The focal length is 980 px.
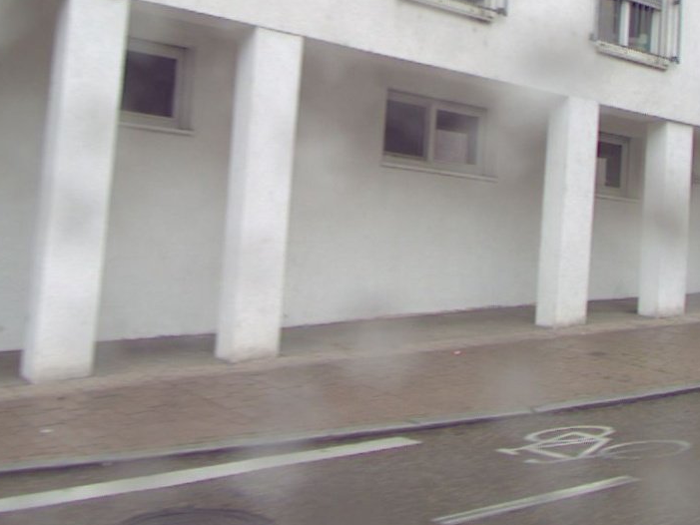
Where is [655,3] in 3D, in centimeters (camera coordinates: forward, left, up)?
(1286, -395, 325)

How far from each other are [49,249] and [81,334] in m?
0.77

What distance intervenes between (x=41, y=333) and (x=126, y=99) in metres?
4.61

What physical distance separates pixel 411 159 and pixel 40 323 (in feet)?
19.0

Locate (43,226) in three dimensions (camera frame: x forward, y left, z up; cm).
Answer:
(807, 257, 29)

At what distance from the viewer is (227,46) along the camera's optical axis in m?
10.8

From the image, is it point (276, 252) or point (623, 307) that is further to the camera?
point (623, 307)

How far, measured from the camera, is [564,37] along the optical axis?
1176cm

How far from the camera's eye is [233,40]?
35.5ft

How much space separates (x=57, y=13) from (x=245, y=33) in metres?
1.83

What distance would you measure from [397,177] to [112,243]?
3922 mm

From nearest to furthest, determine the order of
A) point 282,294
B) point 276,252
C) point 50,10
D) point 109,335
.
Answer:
point 50,10, point 276,252, point 109,335, point 282,294

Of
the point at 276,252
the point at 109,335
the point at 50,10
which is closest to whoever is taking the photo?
the point at 50,10

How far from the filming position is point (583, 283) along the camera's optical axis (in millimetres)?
14607

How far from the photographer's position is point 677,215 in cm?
1327

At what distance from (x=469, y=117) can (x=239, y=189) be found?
5.21 metres

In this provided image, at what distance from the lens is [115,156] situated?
10081 mm

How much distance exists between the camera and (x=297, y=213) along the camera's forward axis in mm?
11496

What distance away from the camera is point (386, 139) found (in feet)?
41.0

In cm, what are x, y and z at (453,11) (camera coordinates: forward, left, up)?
(1068, -113, 264)

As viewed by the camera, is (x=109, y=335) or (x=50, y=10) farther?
(x=109, y=335)

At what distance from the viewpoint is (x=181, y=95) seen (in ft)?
34.8

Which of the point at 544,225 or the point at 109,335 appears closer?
the point at 109,335
